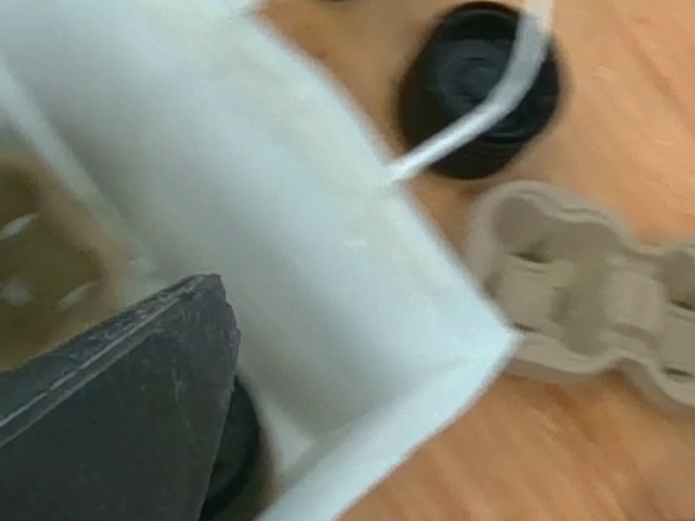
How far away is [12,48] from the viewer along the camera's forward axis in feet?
1.318

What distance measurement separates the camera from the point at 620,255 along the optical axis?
1.979ft

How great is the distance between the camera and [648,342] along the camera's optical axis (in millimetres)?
603

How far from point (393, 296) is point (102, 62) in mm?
138

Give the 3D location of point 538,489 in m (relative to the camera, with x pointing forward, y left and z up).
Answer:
(0.612, -0.112, -0.132)

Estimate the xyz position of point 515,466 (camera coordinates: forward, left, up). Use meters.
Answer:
(0.613, -0.099, -0.118)

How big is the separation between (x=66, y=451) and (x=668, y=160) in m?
0.655

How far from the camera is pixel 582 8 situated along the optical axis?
2.366ft

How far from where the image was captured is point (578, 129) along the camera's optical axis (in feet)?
2.270

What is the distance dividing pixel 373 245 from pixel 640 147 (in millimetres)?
400

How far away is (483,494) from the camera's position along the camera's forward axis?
0.604 m

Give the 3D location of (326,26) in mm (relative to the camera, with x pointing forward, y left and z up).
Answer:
(662, 11, 146)

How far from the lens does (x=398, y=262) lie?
34.9cm

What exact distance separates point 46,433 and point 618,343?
20.29 inches

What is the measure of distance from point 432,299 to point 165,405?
8.75 inches

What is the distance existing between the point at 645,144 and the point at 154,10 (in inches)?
16.95

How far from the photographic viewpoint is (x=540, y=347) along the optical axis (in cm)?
56.8

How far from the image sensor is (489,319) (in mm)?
334
